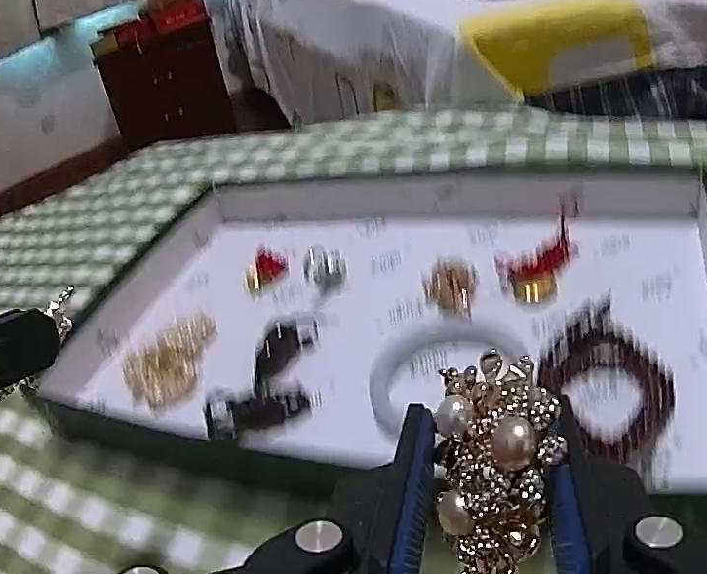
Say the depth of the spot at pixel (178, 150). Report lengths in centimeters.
68.7 cm.
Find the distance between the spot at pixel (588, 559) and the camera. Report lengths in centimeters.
7.0 cm.
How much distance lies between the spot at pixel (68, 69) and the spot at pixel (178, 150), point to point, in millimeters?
2002 mm.
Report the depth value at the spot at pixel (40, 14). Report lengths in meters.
1.977 m.
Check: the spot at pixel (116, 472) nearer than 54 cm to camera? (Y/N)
Y.
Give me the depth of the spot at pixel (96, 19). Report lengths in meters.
2.160 m.
